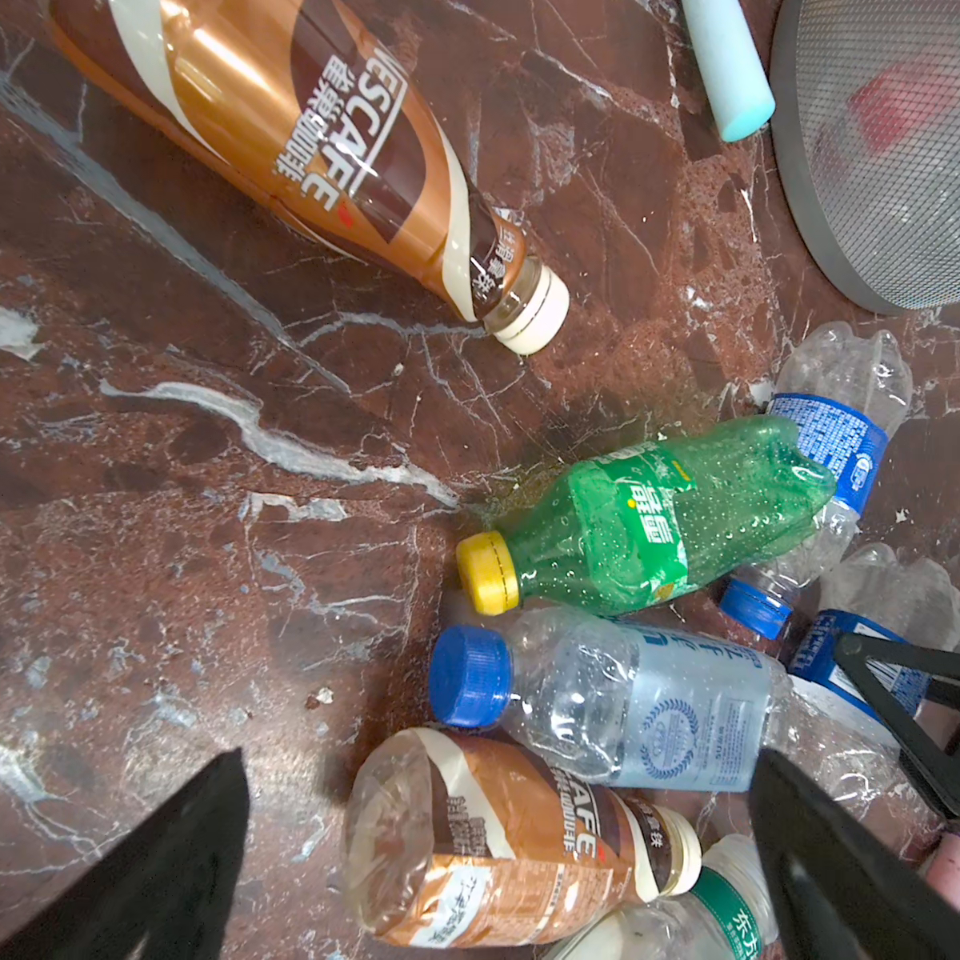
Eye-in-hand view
Would the green bottle at (652, 518) sit on the left once the photo is rotated through 180 degrees?
Options: yes | no
yes
With a barrier placed midway between the cream-capped NESCAFE bottle at (268, 85) and the green bottle at (652, 518), which side of it in the image, right or left, would the arm reach to grab the cream-capped NESCAFE bottle at (268, 85)?
Options: right | left
left
Suppose wrapping paper unrolled sideways across the frame reached the cream-capped NESCAFE bottle at (268, 85) first and the blue-capped bottle at (641, 705) second. Which edge, left or right, did it start at?
Options: right | left
left
